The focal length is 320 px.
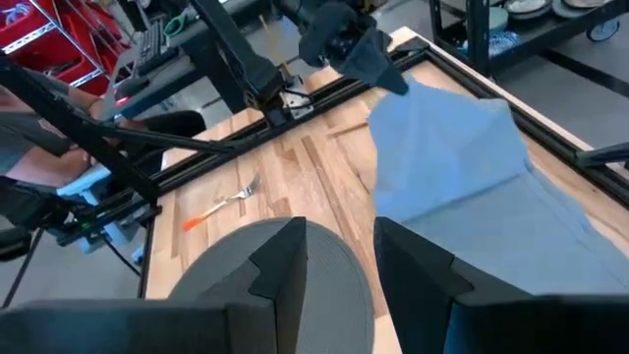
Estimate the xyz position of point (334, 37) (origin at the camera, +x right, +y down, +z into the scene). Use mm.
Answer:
(22, -137, 311)

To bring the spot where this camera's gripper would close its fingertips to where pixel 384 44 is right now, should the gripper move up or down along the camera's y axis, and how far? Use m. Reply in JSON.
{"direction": "up", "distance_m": 0.181}

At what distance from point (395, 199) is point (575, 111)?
143.8cm

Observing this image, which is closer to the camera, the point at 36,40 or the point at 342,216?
the point at 342,216

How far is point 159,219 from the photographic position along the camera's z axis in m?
0.724

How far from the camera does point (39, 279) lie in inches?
87.48

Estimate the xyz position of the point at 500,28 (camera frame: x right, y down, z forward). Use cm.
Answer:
(96.0, -76.2, 160.7)

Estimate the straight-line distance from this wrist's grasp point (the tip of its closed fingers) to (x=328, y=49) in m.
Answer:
0.268

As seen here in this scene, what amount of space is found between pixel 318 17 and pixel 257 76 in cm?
37.7

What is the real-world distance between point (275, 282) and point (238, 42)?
65.4cm

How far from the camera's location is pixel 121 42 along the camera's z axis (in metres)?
2.914

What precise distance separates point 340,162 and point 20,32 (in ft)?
9.380

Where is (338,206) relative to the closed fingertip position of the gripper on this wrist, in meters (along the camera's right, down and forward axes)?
(0.035, 0.032, 0.445)

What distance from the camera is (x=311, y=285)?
0.476m

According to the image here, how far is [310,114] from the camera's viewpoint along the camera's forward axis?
0.745 meters

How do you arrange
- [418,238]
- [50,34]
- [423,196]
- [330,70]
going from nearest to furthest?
[418,238] → [423,196] → [330,70] → [50,34]

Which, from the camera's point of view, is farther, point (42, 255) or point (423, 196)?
point (42, 255)

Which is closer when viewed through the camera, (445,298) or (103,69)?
(445,298)

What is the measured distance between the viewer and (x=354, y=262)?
473 mm

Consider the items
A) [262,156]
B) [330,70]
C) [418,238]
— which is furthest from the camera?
[330,70]

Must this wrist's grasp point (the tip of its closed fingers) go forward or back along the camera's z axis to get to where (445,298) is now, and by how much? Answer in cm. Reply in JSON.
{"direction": "back", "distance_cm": 4.9}

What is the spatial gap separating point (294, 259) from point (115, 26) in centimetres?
370.7

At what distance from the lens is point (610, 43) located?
62.50 inches

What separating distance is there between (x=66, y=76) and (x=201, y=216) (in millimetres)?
2664

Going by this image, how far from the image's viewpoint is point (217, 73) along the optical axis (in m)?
1.023

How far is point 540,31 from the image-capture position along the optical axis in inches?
60.05

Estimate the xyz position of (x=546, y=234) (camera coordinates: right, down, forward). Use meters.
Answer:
(0.294, 0.071, 0.396)
